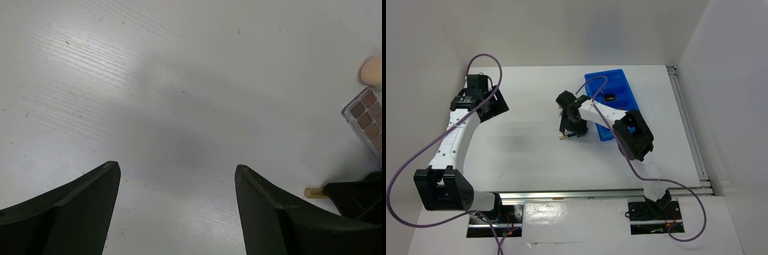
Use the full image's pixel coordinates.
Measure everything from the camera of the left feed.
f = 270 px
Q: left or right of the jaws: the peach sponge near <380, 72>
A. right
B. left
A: A.
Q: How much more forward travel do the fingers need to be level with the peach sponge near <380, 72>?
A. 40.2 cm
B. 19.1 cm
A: B.
